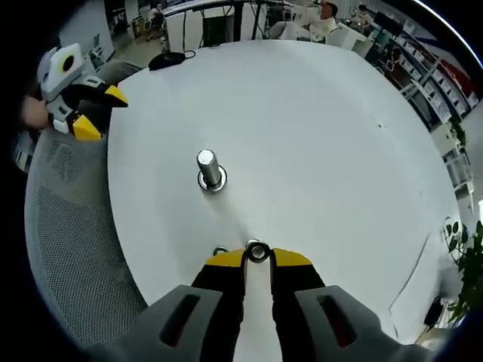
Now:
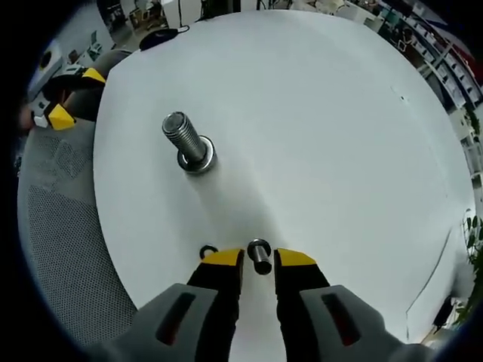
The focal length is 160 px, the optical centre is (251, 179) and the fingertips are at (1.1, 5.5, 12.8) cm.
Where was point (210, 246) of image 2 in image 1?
[221, 248]
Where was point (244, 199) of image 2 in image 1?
[249, 212]
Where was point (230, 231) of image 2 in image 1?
[238, 236]
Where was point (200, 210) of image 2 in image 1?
[214, 220]
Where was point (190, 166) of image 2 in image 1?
[207, 187]
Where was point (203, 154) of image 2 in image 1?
[218, 179]
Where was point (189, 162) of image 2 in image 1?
[206, 183]
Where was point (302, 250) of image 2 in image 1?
[298, 251]
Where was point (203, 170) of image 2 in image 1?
[217, 190]
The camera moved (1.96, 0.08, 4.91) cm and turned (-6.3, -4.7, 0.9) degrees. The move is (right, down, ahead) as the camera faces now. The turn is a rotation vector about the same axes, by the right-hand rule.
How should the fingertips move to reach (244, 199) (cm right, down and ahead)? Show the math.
In image 1: (249, 212)
Lens distortion: small
With the camera's turn undone = (249, 212) rotated by (6.3, 4.7, -0.9) degrees = (262, 194)
Disparity in x = 262 − 244 = 18 px
Pixels from centre = 262 − 251 = 11 px
Depth = (focal length × move right − pixels from centre × move ahead) ÷ disparity = (160 × 1.96 − 11 × 4.91) ÷ 18 = (313.6 − 54.01) ÷ 18 = 259.59 ÷ 18 = 14.4 cm
Right of the camera = (x − centre x) × depth ÷ focal length = (244 − 251) × 14.4 ÷ 160 = -0.6 cm
Down from the camera = (y − centre y) × depth ÷ focal length = (199 − 179) × 14.4 ÷ 160 = 1.8 cm
From the fingertips = (right, down, depth) − fingertips = (-0.6, 1.8, 14.4) − (1.1, 5.5, 12.8) = (-1.7, -3.7, 1.6) cm
Between the fingers? no
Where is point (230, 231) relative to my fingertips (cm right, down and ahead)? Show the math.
In image 1: (238, 236)
Lens distortion: small
With the camera's turn undone = (238, 236) rotated by (6.3, 4.7, -0.9) degrees = (252, 217)
Disparity in x = 252 − 230 = 22 px
Pixels from centre = 252 − 251 = 1 px
Depth = (focal length × move right − pixels from centre × move ahead) ÷ disparity = (160 × 1.96 − 1 × 4.91) ÷ 22 = (313.6 − 4.91) ÷ 22 = 308.69 ÷ 22 = 14.0 cm
Right of the camera ≈ -1.9 cm
Down from the camera ≈ 4.7 cm
From the fingertips = (right, down, depth) − fingertips = (-1.9, 4.7, 14.0) − (1.1, 5.5, 12.8) = (-3.0, -0.8, 1.2) cm
Between the fingers? maybe
